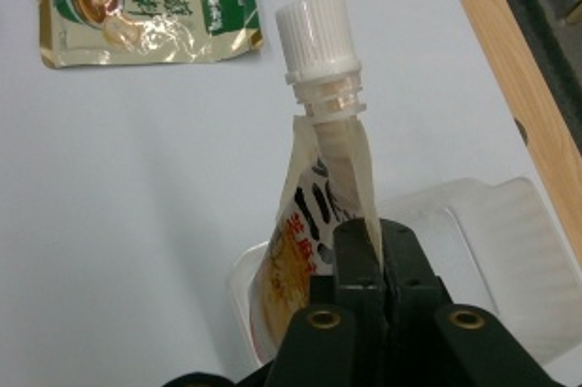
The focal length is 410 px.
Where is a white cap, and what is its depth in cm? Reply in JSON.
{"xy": [312, 19], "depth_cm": 8.6}
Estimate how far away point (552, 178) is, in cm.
45.3
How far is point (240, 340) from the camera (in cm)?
31.4
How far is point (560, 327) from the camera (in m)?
0.309
